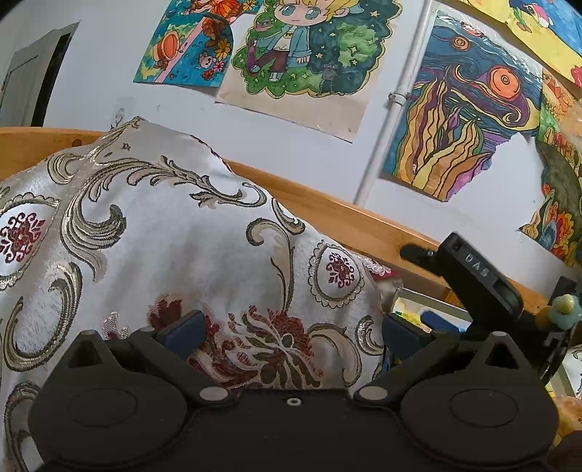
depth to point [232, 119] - 0.425 metres
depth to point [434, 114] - 0.360 metres
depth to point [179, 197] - 0.176 metres
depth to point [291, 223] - 0.242 metres
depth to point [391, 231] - 0.356 metres
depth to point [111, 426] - 0.039 metres
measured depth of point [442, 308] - 0.352 metres
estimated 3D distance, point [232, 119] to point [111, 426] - 0.473 metres
